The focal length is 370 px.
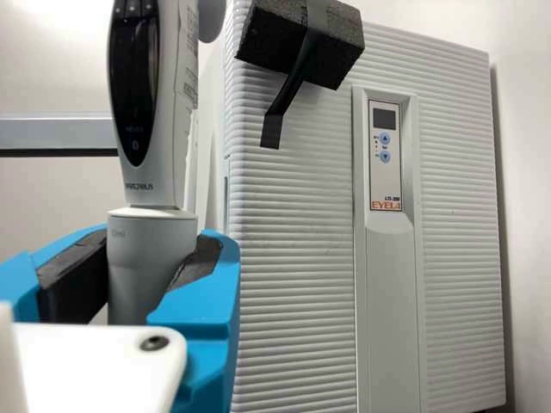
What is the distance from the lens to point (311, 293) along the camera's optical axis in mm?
357

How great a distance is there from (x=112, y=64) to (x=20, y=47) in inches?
52.69

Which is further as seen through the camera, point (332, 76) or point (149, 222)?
point (332, 76)

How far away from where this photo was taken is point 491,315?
0.423m

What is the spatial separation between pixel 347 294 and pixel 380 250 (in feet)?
0.185

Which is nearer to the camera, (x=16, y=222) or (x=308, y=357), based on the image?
(x=308, y=357)

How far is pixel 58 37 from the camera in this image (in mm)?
1146

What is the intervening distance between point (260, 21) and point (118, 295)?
0.870 ft

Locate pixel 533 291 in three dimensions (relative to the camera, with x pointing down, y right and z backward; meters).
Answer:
(0.089, 0.274, -0.404)

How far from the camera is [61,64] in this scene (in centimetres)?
113.7

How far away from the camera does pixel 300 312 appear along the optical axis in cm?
35.3

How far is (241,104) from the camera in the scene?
1.171 feet

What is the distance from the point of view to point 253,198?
35.0 centimetres

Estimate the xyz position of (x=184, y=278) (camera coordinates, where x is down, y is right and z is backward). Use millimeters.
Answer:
(18, -23, -94)

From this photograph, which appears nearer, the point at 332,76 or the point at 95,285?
the point at 95,285

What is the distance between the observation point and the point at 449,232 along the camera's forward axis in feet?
1.357

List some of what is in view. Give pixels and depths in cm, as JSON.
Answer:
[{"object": "barrel", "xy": [145, 95], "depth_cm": 10.4}]

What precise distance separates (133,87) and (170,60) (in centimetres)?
1.3
